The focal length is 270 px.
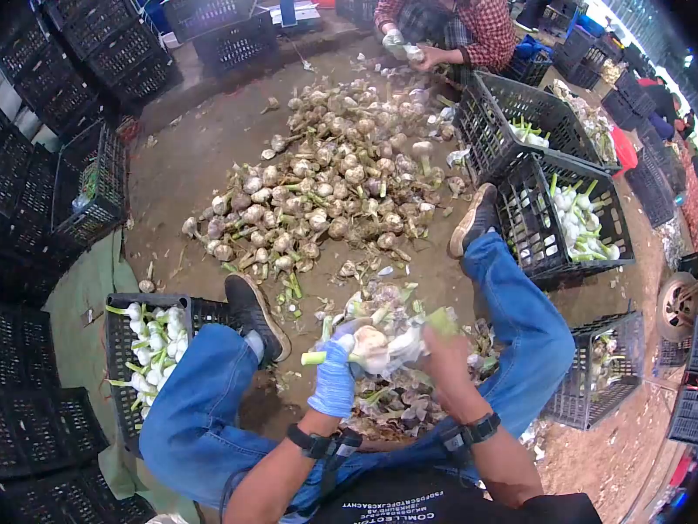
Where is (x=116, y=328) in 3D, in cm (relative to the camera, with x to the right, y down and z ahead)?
(-60.8, 16.9, 48.8)

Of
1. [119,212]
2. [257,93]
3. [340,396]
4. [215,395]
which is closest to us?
[340,396]

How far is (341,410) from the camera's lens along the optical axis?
31.9cm

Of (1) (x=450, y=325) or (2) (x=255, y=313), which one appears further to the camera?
(2) (x=255, y=313)

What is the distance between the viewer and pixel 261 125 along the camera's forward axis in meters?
0.878

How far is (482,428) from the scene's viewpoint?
297 millimetres

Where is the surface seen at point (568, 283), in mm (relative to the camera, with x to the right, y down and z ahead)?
(802, 71, 735)

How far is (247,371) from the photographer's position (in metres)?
0.511

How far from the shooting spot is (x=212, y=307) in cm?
59.7

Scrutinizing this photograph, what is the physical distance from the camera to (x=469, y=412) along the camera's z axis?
32.0 centimetres

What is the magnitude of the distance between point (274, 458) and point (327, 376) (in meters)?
0.140

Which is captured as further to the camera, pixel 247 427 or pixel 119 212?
pixel 119 212

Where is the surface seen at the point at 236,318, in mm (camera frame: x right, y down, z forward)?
(-277, 139, 614)

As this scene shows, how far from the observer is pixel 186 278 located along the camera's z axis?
0.726 metres

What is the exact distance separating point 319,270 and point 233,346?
314 mm

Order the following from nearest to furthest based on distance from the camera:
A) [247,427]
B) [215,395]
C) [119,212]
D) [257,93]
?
[215,395] → [247,427] → [119,212] → [257,93]

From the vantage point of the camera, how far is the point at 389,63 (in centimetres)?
108.1

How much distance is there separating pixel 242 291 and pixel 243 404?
1.093 feet

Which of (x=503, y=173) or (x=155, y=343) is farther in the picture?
(x=503, y=173)

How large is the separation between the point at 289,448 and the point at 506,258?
604 mm

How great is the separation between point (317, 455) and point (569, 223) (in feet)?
2.708

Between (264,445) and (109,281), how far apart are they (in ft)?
2.631

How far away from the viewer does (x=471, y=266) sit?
666 mm
